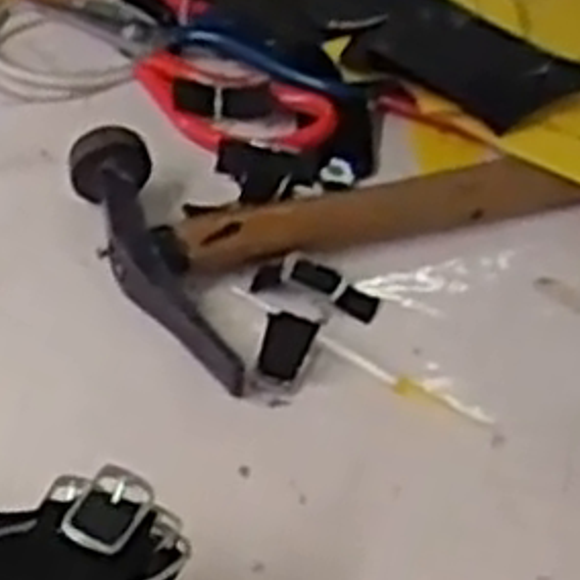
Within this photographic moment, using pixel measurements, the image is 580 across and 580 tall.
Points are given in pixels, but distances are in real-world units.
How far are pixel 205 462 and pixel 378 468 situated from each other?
0.200 ft

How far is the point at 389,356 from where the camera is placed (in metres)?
0.51

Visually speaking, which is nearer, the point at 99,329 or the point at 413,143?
the point at 99,329

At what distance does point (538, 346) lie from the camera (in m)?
0.52

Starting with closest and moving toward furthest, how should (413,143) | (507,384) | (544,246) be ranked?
(507,384), (544,246), (413,143)

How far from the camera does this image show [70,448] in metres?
0.47

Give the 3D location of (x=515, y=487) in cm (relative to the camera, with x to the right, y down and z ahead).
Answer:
(7.8, 6.8, 47.2)

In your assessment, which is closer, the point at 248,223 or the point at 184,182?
the point at 248,223

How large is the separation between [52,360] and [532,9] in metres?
0.34

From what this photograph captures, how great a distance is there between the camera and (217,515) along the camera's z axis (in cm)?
45.1

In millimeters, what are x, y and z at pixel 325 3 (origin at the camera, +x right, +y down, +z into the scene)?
(17, -139, 640)

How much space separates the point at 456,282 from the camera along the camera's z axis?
53.2 cm

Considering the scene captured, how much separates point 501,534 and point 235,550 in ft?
0.30

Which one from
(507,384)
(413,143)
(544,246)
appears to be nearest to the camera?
(507,384)

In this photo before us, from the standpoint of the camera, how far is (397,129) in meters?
0.64

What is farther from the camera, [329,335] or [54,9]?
[54,9]

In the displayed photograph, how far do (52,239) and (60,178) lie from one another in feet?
0.14

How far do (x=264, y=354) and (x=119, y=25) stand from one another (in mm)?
231

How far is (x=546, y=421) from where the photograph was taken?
49.5 cm

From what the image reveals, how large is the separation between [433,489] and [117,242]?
153 millimetres

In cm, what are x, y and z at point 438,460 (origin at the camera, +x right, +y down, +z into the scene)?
(5.2, 6.0, 47.6)

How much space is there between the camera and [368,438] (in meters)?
0.48

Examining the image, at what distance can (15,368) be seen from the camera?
19.37 inches
